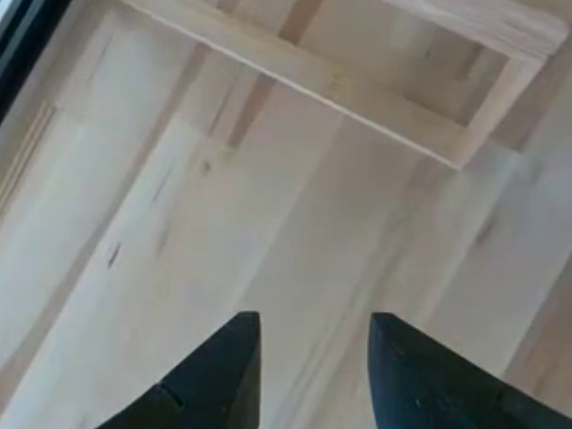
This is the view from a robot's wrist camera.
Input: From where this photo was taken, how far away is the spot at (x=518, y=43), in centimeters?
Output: 15.4 centimeters
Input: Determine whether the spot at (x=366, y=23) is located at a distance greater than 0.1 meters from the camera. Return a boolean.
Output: True
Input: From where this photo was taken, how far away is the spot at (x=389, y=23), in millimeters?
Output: 320 millimeters
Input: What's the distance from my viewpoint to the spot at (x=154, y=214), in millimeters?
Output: 324 millimeters
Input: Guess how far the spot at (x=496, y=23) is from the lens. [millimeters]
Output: 151 millimeters
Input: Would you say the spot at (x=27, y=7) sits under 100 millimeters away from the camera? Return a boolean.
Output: False
